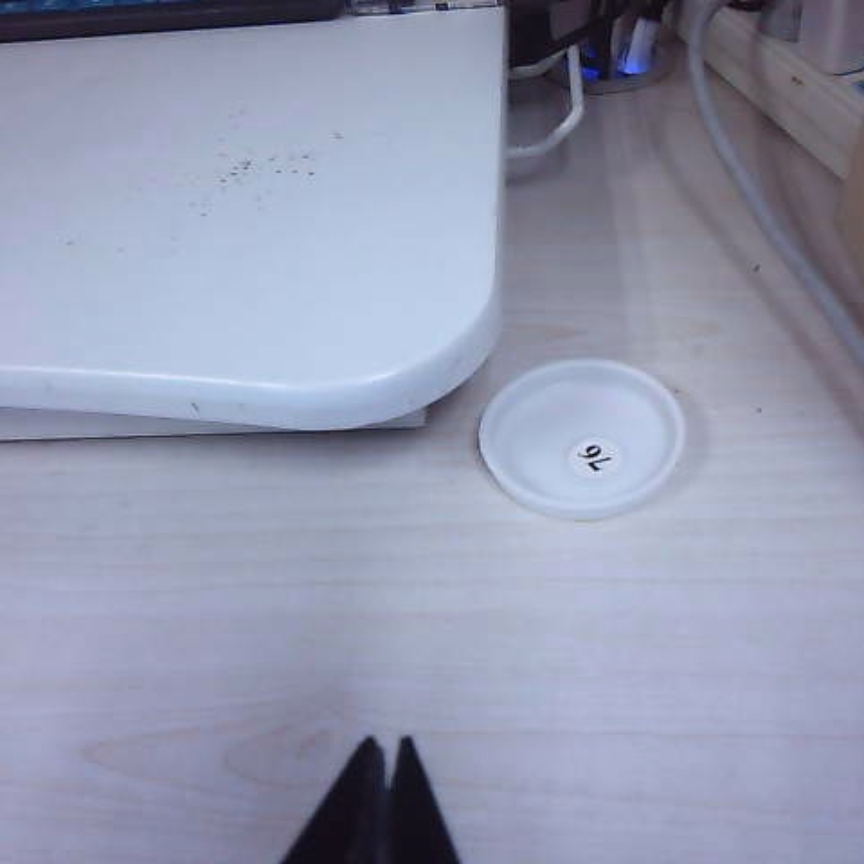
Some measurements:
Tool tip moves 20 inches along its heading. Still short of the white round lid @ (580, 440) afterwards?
Nope
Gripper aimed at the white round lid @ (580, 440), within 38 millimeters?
Nope
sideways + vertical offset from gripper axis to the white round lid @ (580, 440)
1.7 inches right, 2.7 inches down
